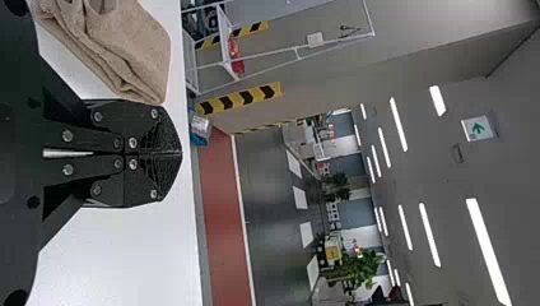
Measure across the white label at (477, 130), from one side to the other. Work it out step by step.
Actual span ≈ 22.8 cm
Edge pixels: (475, 117), (480, 139)
Span in the image = √((480 − 475)² + (139 − 117)²) = 23 px
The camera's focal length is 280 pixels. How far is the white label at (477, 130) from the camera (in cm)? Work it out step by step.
Depth = focal length × actual span ÷ span in the image = 280 × 22.8 ÷ 23 = 277.6 cm
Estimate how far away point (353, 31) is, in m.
2.167
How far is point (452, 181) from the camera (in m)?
4.034
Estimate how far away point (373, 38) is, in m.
2.183
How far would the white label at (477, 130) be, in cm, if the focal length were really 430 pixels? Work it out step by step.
Depth = focal length × actual span ÷ span in the image = 430 × 22.8 ÷ 23 = 426.3 cm
